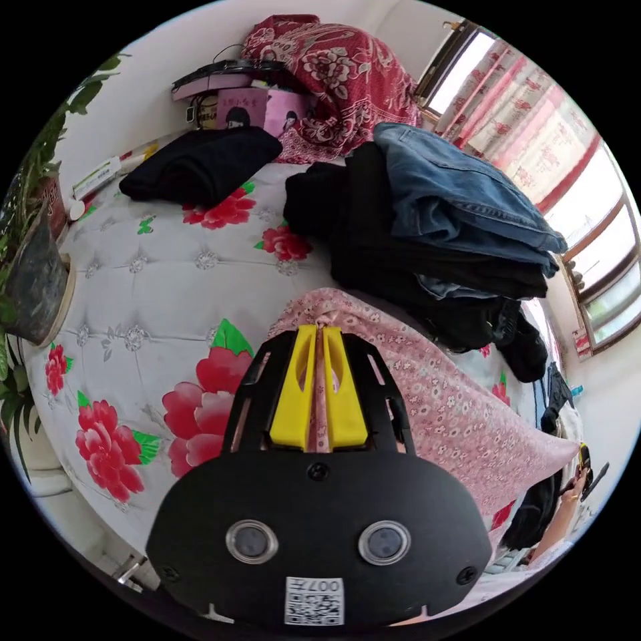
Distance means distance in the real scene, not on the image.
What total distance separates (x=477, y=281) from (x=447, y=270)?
1.93 inches

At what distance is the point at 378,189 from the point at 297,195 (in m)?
0.107

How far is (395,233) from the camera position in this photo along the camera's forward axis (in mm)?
151

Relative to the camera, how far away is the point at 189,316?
0.593 ft

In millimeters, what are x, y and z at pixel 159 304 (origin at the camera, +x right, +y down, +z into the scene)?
(-193, -25, 173)

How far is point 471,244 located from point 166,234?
1.312ft

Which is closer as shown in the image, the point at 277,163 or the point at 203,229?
the point at 203,229

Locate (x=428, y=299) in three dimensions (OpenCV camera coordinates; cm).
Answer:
(12.6, -3.1, 20.1)

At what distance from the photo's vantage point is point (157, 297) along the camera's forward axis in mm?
174

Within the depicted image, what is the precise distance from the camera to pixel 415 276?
197 mm

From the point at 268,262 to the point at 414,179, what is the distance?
19.4 centimetres

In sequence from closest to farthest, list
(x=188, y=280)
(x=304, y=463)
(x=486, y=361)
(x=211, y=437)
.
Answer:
1. (x=304, y=463)
2. (x=211, y=437)
3. (x=188, y=280)
4. (x=486, y=361)

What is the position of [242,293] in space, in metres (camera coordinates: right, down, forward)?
(-0.095, -0.039, 0.210)

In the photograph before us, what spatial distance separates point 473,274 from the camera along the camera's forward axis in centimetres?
17.1

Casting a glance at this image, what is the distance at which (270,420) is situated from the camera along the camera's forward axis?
6.5cm

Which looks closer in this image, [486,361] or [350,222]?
[350,222]

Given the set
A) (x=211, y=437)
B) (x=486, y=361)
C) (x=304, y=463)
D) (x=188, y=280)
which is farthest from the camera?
(x=486, y=361)

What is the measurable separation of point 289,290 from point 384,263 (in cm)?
11.8

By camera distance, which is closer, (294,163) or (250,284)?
(250,284)

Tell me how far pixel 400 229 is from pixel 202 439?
272 mm

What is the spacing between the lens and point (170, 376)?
0.153 meters

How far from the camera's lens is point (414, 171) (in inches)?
4.61

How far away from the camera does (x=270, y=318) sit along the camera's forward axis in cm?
20.9
